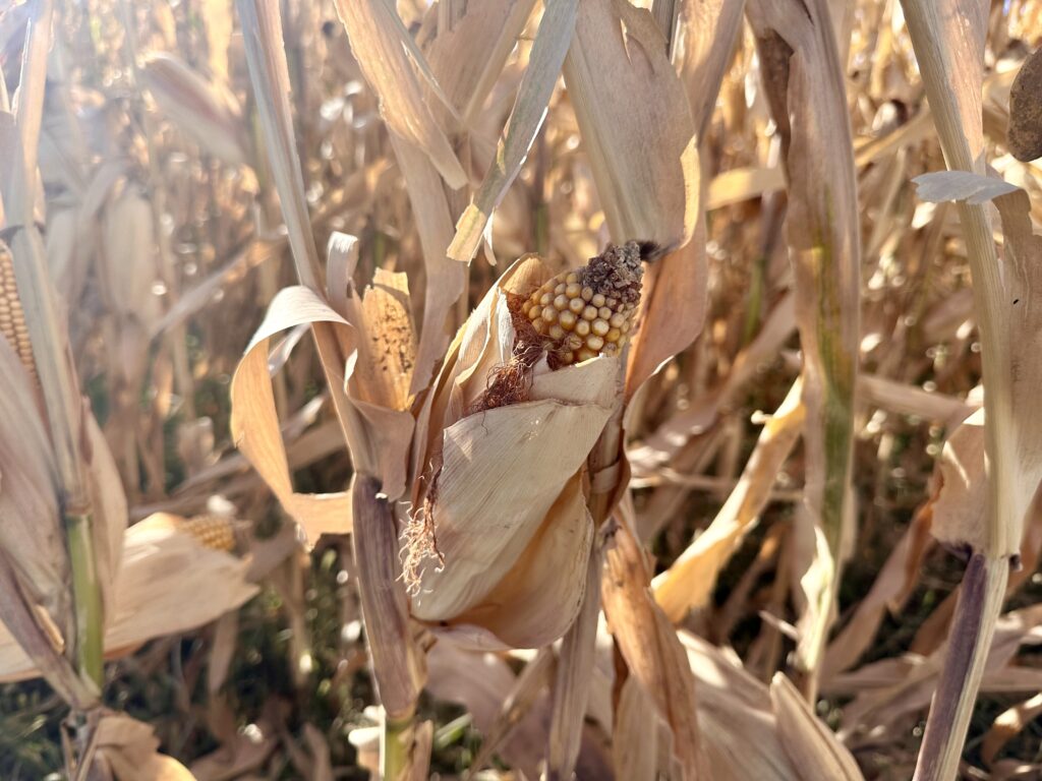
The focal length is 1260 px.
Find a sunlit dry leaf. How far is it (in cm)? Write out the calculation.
Pixel: (266, 417)
Endpoints: (276, 296), (311, 537)
Size in the image = sqrt((311 - 276)^2 + (537 - 296)^2) = 244 px
Actual size: about 12.9 cm
Depth = focal length * actual size / size in the image = 1260 * 12.9 / 244 = 66.6 cm
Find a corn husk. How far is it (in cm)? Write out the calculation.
Pixel: (507, 482)
Endpoints: (494, 645), (525, 257)
Size in the image = sqrt((525 - 494)^2 + (645 - 257)^2) = 389 px
Actual size: about 18.4 cm
Depth = focal length * actual size / size in the image = 1260 * 18.4 / 389 = 59.6 cm
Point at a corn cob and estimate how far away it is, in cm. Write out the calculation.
Pixel: (589, 306)
Endpoints: (546, 348), (641, 255)
Size in the image = sqrt((641 - 546)^2 + (348 - 255)^2) = 133 px
Actual size: about 5.7 cm
Depth = focal length * actual size / size in the image = 1260 * 5.7 / 133 = 54.0 cm
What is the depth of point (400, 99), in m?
0.605
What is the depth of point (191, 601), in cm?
86.4
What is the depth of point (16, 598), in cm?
70.0
